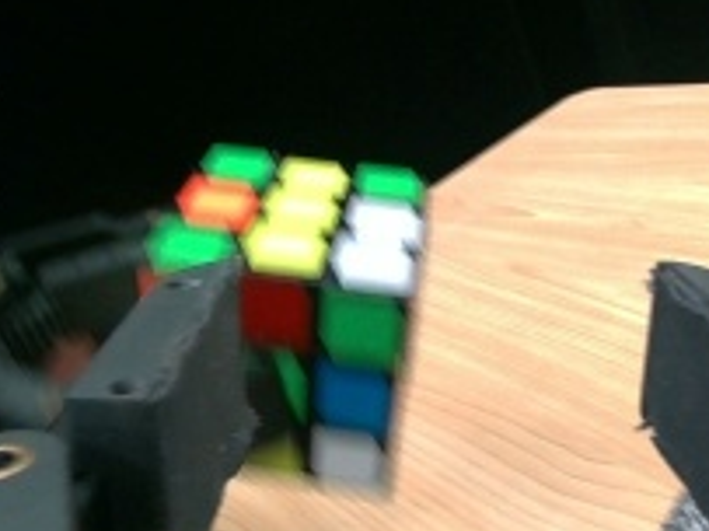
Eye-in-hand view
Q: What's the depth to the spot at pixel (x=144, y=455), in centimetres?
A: 7.3 cm
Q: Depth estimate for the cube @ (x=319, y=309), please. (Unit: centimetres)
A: 14.9 cm
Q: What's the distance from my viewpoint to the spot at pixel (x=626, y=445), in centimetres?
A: 28.6 cm
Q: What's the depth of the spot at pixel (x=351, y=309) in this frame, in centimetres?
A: 14.8 cm
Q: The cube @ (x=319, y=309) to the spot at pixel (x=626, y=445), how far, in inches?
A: 7.3 in
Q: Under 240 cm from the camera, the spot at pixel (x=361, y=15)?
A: Yep
